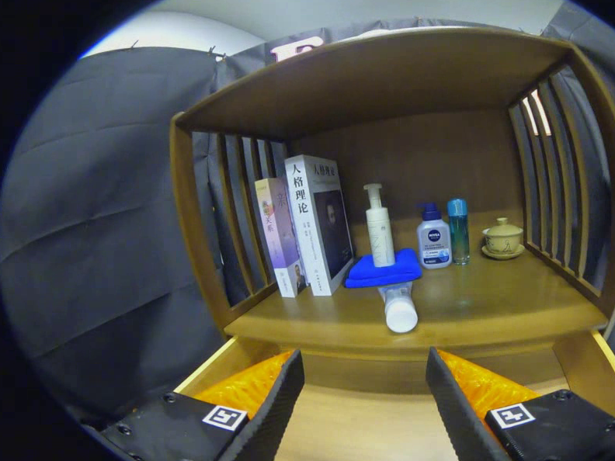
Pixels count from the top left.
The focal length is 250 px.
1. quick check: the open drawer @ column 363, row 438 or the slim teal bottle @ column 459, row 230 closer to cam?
open drawer
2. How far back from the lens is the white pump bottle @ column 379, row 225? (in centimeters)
46.3
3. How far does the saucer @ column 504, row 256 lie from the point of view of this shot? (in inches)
14.4
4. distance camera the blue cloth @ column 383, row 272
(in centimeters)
41.9
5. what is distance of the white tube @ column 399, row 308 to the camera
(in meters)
0.251
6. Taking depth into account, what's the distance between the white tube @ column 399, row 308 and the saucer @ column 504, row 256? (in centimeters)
28.9
